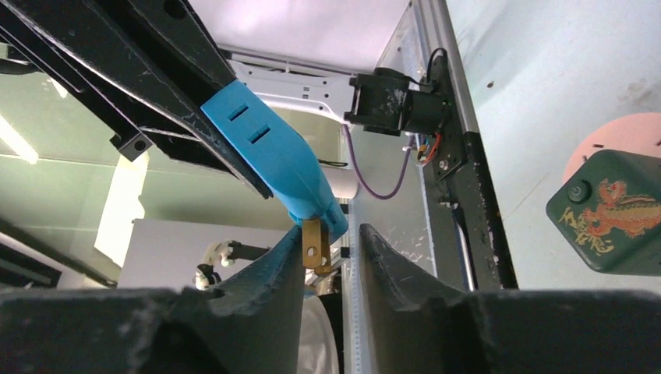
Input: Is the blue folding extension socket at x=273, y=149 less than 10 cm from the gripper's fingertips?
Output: yes
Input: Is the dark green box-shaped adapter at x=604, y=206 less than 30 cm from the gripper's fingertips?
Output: yes
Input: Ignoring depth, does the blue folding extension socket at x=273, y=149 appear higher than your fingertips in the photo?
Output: yes
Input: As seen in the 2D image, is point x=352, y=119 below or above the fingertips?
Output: above
